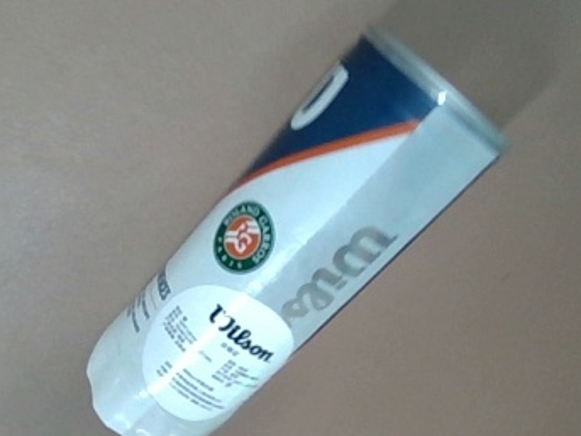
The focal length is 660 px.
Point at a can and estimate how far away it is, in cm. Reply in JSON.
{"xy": [381, 145], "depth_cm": 24.0}
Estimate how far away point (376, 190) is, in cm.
24.6
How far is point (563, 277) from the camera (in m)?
0.323
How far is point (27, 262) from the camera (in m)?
0.363
